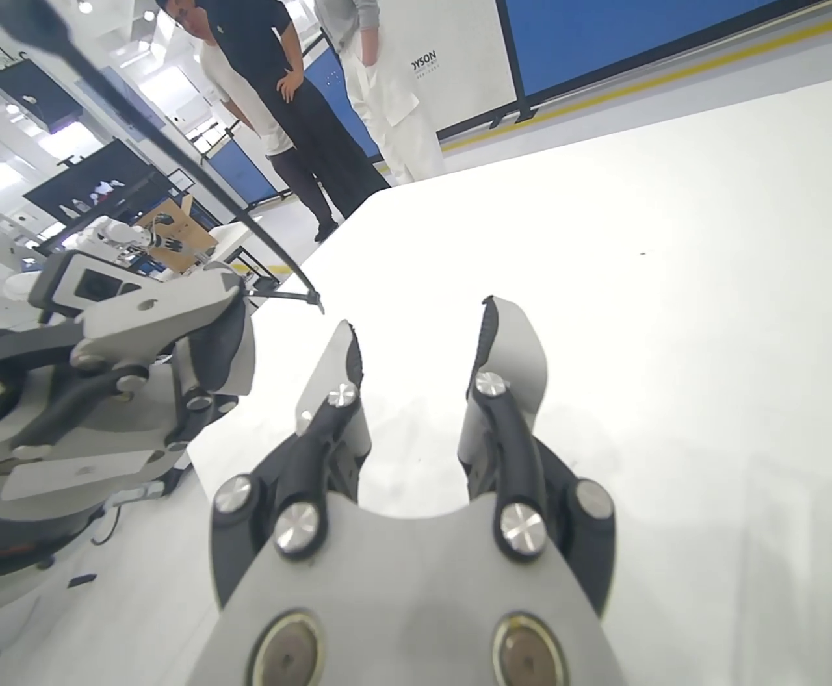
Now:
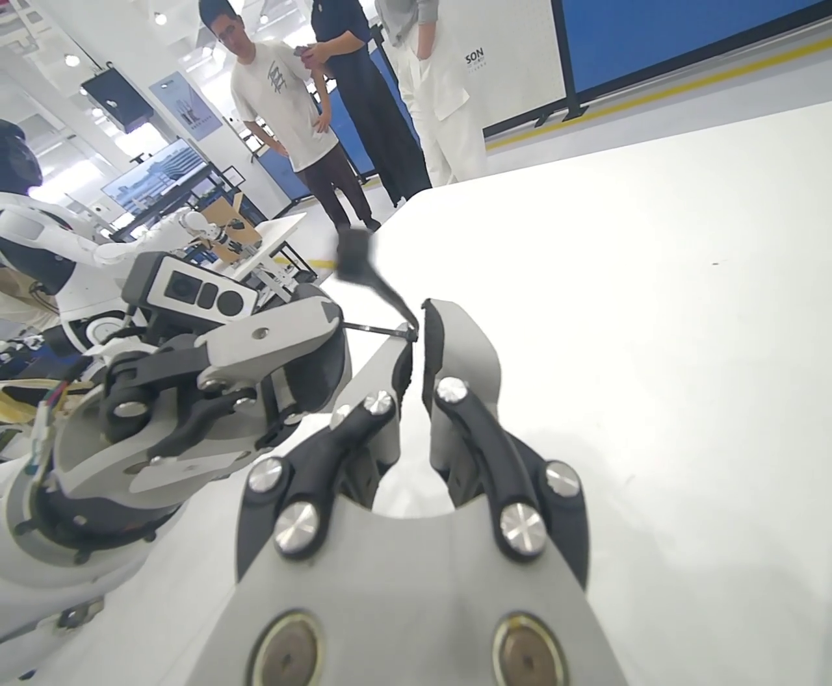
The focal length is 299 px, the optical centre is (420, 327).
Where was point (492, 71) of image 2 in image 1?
[445, 73]
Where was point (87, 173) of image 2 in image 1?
[5, 178]
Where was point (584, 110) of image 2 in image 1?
[535, 112]
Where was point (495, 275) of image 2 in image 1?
[451, 271]
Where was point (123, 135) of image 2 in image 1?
[47, 135]
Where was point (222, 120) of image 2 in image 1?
[165, 120]
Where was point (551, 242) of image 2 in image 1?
[503, 237]
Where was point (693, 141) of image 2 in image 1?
[628, 137]
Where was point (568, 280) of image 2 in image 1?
[520, 274]
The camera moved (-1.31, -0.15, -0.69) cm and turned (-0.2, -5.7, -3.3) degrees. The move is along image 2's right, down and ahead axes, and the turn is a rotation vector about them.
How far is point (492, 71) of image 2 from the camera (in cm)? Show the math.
Same point in image 1: (445, 73)
Lens distortion: small
With the camera's turn undone = (445, 73) rotated by (0.2, 5.7, 3.3) degrees = (490, 70)
Shift in x = 490 - 492 = -2 px, too small to triangulate
Depth: about 205.3 cm
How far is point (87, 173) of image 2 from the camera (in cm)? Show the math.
Same point in image 1: (5, 178)
Lens distortion: too large to triangulate
Depth: about 335.9 cm
